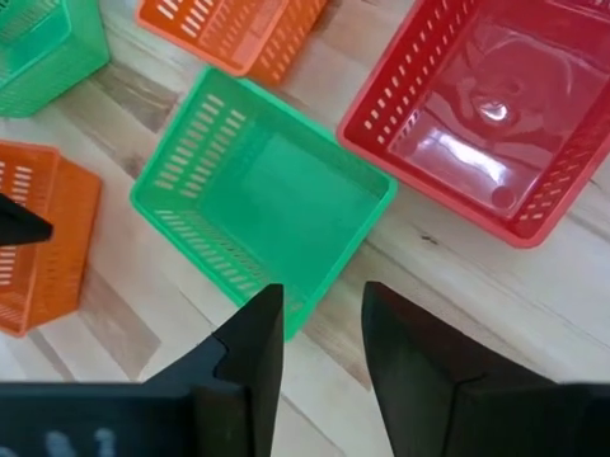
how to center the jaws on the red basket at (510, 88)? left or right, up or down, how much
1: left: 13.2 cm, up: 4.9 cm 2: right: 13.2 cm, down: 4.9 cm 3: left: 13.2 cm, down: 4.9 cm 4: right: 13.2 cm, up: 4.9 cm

4

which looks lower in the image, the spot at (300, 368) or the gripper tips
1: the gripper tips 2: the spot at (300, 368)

2

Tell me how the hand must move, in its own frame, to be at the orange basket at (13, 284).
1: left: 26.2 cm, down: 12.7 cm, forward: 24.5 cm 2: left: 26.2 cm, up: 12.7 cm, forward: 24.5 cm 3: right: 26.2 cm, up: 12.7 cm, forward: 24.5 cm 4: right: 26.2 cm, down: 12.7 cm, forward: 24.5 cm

1

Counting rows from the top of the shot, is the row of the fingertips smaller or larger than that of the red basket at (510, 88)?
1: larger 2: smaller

1

